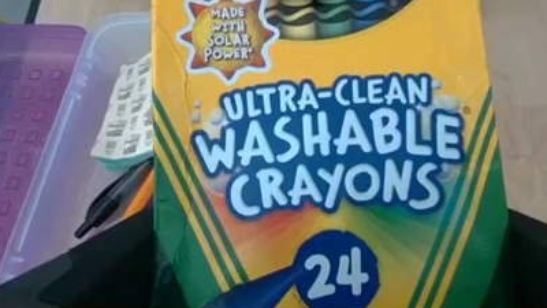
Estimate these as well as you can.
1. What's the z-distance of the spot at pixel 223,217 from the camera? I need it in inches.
3.3 inches
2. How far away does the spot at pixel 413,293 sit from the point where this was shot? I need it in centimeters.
8.1 centimeters
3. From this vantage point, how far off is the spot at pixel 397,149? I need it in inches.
3.4 inches
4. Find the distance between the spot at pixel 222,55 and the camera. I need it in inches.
3.6 inches
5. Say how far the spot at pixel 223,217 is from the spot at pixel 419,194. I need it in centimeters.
3.8 centimeters
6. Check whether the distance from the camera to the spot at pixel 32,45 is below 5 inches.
no
